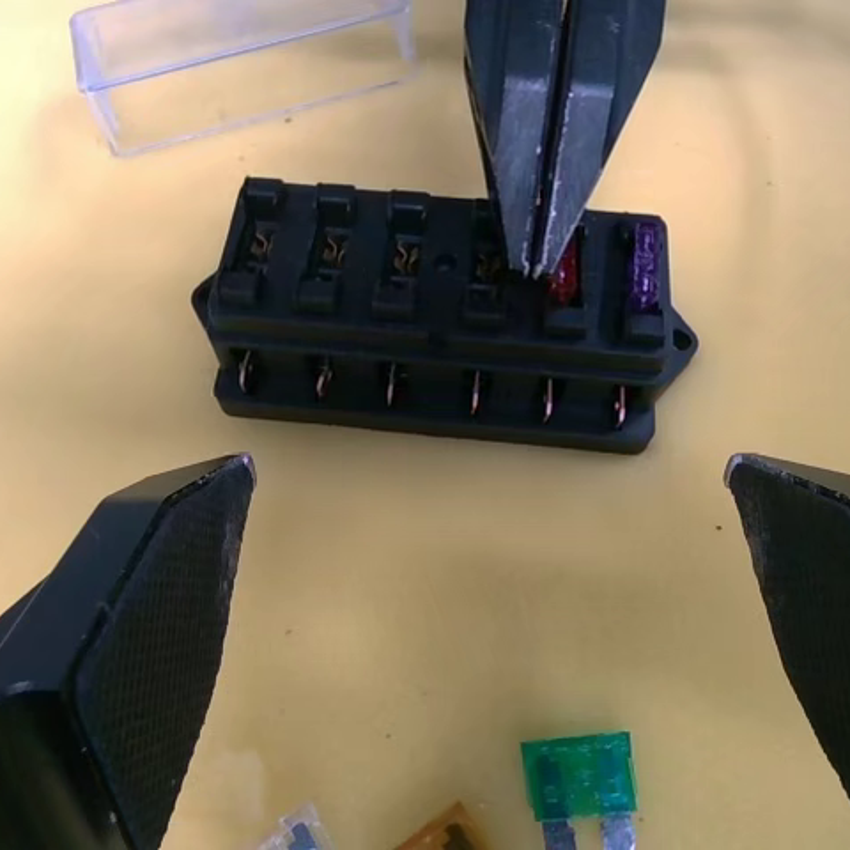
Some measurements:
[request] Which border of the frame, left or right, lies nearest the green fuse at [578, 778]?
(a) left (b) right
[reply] b
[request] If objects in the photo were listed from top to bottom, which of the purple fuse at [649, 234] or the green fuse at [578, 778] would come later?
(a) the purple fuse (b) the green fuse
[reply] b
